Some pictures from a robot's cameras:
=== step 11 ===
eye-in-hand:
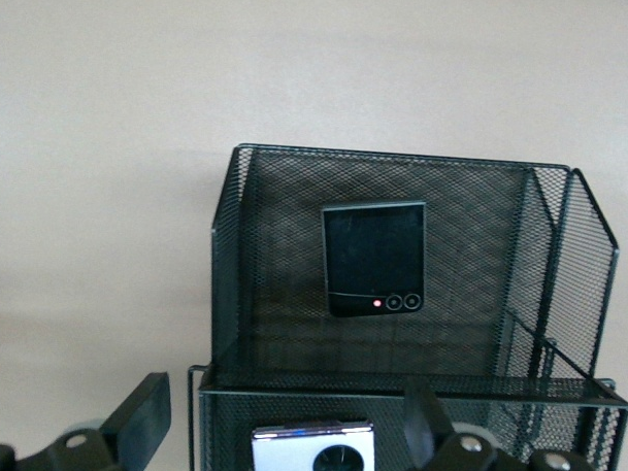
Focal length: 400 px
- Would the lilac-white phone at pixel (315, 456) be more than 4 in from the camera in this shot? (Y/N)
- Y.
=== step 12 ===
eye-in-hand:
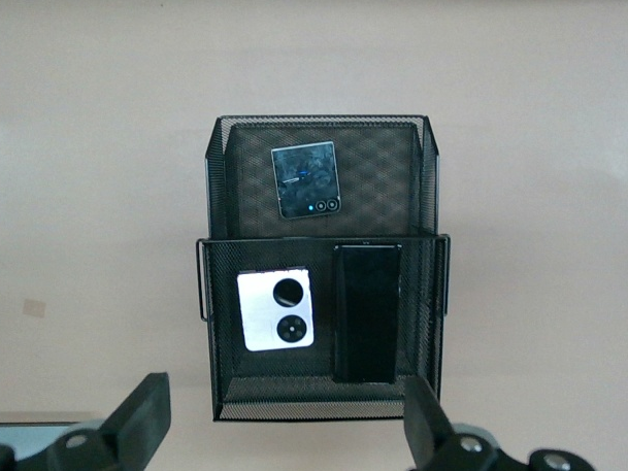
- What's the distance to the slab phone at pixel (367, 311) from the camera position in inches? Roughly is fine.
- Around 17 in.
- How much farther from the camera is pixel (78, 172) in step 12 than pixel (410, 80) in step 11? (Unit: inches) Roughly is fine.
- 8 in.
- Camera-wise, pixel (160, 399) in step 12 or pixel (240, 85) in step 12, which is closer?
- Pixel (160, 399) in step 12.
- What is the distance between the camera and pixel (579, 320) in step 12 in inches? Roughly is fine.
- Around 23 in.
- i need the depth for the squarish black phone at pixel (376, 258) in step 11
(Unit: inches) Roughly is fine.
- Around 11 in.
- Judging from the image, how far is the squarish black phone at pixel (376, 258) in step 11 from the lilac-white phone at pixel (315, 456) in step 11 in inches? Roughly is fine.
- Around 5 in.
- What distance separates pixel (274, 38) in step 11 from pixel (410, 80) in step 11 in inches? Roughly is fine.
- Around 5 in.
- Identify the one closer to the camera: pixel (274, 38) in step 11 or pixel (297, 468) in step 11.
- Pixel (297, 468) in step 11.
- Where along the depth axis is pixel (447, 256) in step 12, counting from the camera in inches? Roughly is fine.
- Around 16 in.
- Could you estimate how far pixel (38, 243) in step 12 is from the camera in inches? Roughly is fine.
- Around 22 in.
